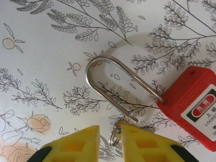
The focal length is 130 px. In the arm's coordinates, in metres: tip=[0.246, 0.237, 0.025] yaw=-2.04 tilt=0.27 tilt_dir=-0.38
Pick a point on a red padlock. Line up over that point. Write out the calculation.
Red padlock: pixel (190, 104)
Going straight down, the gripper lands at: (110, 121)
Gap right in the image ≈ 0.050 m
Gap up in the image ≈ 0.021 m
Image right, in the arm's axes = (cos(yaw), sin(yaw)) = (cos(-2.04), sin(-2.04)) = (-0.452, -0.892)
Image up, in the arm's axes = (-sin(yaw), cos(yaw)) = (0.892, -0.452)
Move = gap right × image right + gap up × image up = 0.050 × (-0.452, -0.892) + 0.021 × (0.892, -0.452) = (-0.004, -0.054) m
Target = tip + move = (0.246, 0.237) + (-0.004, -0.054) = (0.242, 0.183) m
Length of the move = √((-0.004)² + (-0.054)²) = 0.054 m
Lined up to begin with (within 0.02 m)? 0.054 ≥ 0.02, so no
